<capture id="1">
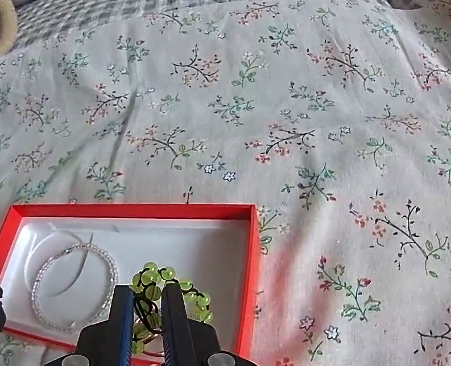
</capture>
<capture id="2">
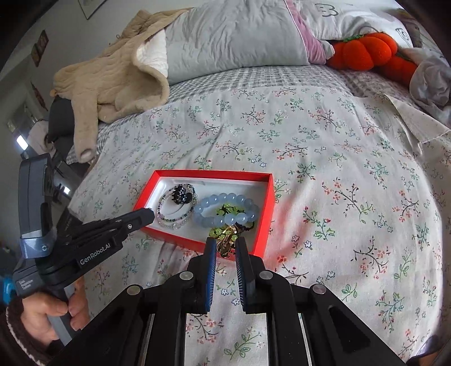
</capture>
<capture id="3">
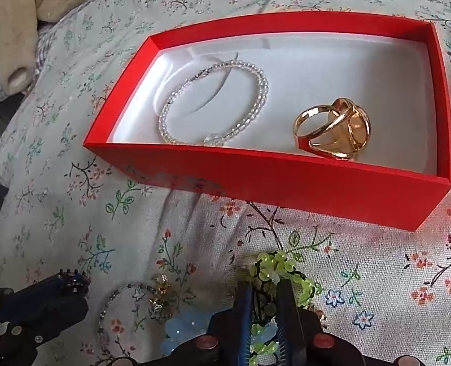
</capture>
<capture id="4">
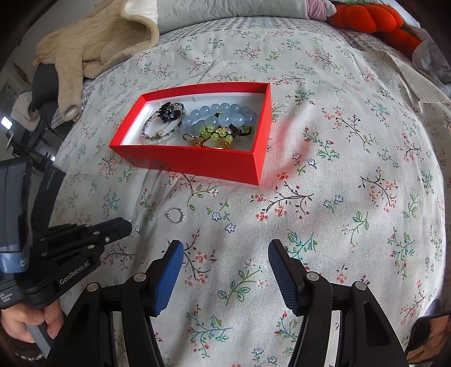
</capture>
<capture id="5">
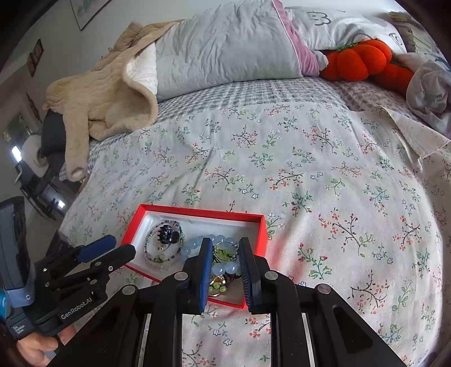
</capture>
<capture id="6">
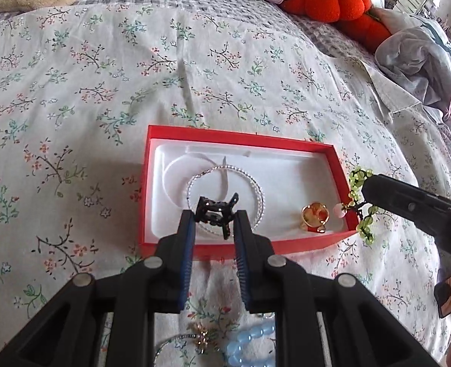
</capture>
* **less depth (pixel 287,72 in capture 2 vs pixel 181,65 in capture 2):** pixel 287,72 in capture 2
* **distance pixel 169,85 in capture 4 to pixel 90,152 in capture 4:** 22.2 centimeters
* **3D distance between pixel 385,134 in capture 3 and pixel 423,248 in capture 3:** 5.7 centimeters
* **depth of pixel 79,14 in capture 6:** 24.8 centimeters
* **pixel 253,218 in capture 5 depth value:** 17.5 centimeters
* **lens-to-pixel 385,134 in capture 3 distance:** 9.7 centimeters
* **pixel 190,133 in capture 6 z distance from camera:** 18.0 centimeters
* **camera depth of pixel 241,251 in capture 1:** 19.3 centimeters
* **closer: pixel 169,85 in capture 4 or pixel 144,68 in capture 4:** pixel 169,85 in capture 4
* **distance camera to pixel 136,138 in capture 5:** 45.7 centimeters
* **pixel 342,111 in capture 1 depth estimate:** 32.1 centimeters
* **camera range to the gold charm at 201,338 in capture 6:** 15.9 centimeters
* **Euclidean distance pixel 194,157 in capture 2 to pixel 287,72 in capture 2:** 44.2 centimeters
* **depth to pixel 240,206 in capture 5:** 24.7 centimeters
